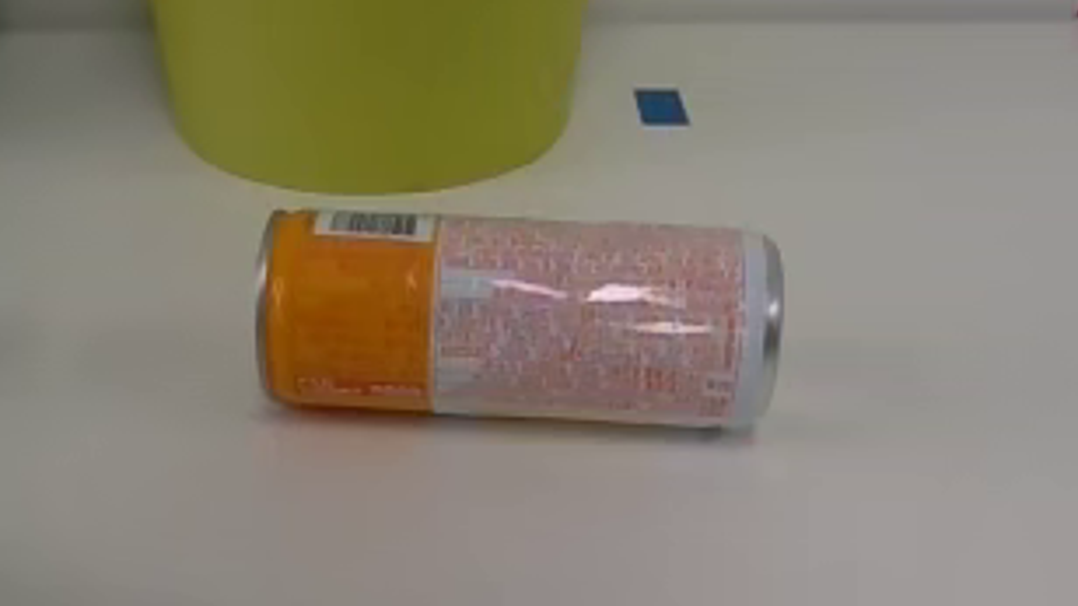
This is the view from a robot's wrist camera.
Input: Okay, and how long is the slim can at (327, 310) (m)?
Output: 0.130 m.
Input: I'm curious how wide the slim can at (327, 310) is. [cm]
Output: 5.0 cm.
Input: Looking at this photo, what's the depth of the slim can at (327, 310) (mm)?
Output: 350 mm.
